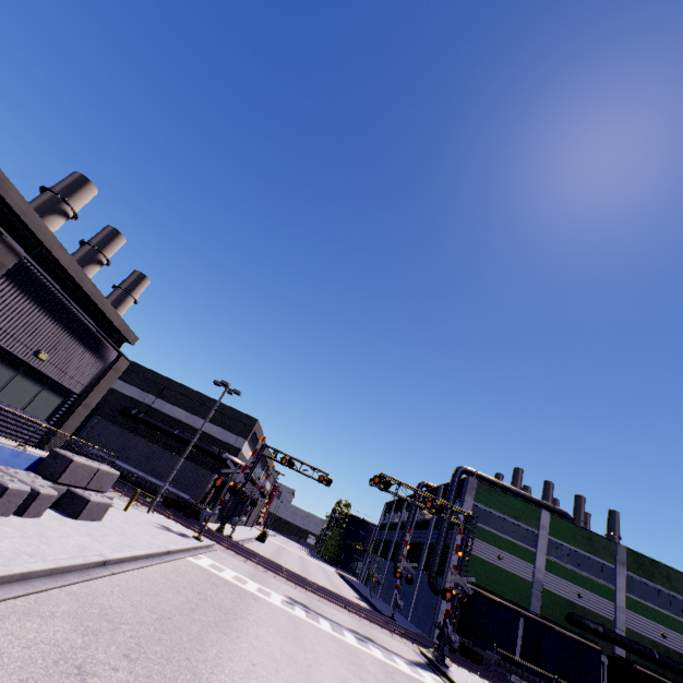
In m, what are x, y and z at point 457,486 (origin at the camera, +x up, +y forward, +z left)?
(-15.78, 37.81, -12.61)

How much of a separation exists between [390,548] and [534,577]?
27.1 meters

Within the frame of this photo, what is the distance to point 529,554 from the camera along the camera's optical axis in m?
34.7

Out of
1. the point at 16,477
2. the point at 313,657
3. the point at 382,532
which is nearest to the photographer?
the point at 16,477

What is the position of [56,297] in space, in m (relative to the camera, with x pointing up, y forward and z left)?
(1.59, 12.78, 10.47)

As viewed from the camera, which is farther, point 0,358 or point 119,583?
point 0,358

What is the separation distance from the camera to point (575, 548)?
35494mm

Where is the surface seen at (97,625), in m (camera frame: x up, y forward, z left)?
(-5.94, 7.21, 5.08)

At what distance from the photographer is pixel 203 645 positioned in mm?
8688

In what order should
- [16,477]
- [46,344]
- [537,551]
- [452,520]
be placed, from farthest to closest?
[537,551] > [452,520] > [46,344] > [16,477]

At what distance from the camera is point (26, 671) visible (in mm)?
5064

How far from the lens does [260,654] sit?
988 cm

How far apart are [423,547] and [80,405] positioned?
40183mm

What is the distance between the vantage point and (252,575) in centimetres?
2119

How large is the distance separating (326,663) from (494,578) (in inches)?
1136

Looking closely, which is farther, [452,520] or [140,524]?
[452,520]

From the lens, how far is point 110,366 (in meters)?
16.8

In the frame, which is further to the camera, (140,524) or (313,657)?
(140,524)

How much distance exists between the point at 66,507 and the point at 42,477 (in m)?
1.51

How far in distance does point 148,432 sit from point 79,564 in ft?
99.7

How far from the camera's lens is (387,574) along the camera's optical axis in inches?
2024

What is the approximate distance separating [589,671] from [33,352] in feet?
137

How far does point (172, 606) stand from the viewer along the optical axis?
1024cm
